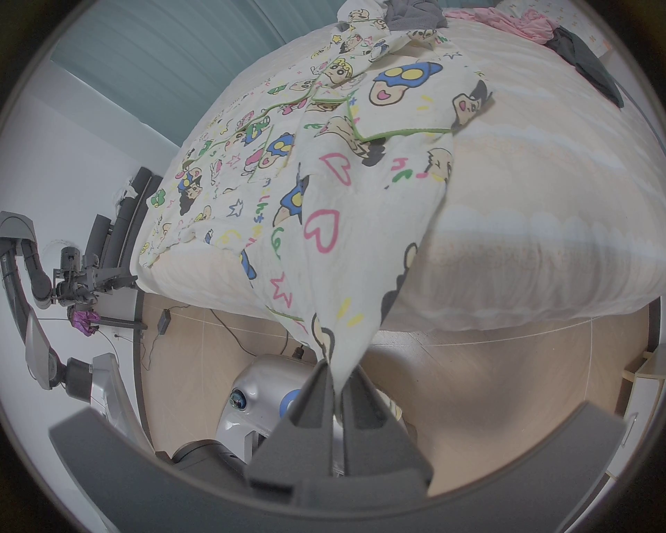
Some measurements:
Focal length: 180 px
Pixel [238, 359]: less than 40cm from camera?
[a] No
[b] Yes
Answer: [a] No
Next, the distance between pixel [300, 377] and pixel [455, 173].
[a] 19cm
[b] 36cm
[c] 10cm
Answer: [b] 36cm
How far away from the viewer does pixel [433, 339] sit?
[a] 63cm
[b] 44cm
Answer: [b] 44cm
